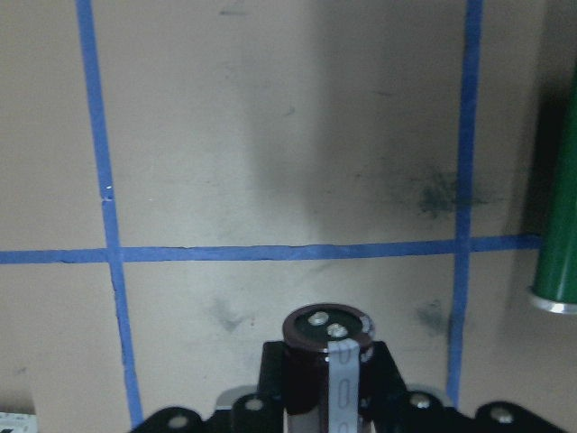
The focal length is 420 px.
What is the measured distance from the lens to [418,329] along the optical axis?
300 mm

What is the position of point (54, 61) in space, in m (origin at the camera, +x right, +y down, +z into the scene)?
(-0.154, -0.100, 0.269)

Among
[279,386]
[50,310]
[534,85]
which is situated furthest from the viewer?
[50,310]

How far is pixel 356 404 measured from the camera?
0.132 m

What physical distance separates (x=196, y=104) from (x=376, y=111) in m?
0.116

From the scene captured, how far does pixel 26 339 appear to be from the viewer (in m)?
0.313

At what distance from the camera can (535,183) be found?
0.896 ft

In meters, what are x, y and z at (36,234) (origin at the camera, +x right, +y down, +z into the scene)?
(-0.182, 0.014, 0.296)

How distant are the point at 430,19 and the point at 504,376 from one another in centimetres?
25.4

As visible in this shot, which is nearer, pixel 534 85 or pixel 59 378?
pixel 534 85

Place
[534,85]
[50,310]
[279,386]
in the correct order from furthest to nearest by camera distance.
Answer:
[50,310] → [534,85] → [279,386]

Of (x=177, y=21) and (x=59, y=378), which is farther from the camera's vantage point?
(x=59, y=378)

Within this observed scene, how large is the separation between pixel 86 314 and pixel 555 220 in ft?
1.037

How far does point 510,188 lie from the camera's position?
275 mm

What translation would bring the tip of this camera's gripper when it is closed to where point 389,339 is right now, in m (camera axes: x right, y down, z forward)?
(0.059, 0.031, 0.142)

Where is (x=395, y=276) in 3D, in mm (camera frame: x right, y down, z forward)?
(72, 42, 292)

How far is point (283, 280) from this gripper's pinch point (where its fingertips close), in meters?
0.137

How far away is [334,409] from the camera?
0.130 metres

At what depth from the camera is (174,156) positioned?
28.0cm

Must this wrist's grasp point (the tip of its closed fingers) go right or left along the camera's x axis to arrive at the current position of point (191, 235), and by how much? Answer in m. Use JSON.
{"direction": "left", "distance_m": 0.082}

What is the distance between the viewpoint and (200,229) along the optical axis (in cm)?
29.0

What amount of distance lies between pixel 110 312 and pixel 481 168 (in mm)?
279

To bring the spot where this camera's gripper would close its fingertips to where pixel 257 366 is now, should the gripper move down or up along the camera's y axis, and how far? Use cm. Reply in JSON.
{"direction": "down", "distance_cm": 5.4}

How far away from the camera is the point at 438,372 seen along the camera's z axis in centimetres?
30.7

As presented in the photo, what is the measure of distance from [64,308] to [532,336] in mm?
340

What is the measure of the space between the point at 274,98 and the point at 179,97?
62 mm

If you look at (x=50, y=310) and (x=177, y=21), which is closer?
(x=177, y=21)
